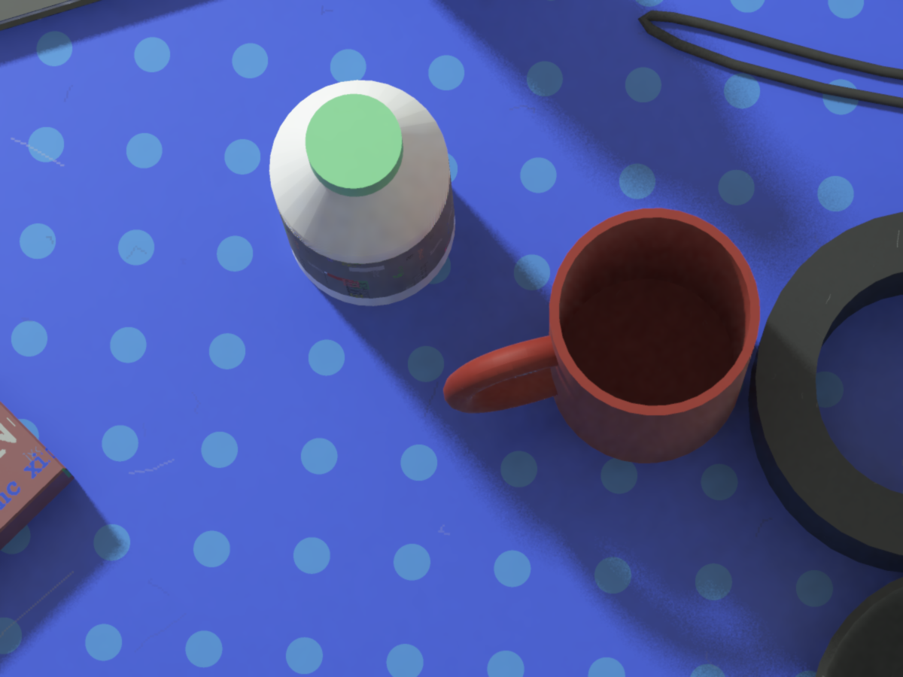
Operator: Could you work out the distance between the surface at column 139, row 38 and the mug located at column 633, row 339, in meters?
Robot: Roughly 0.20 m in a straight line.
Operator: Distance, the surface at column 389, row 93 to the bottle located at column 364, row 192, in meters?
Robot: They're about 0.05 m apart.
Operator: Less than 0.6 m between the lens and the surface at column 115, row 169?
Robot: No.
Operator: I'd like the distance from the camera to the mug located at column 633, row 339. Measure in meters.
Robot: About 1.35 m.
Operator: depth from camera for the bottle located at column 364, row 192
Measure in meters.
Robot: Looks like 1.24 m.
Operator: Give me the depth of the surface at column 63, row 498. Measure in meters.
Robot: Estimated at 1.35 m.
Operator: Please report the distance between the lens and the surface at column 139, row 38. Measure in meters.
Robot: I'd say 1.38 m.
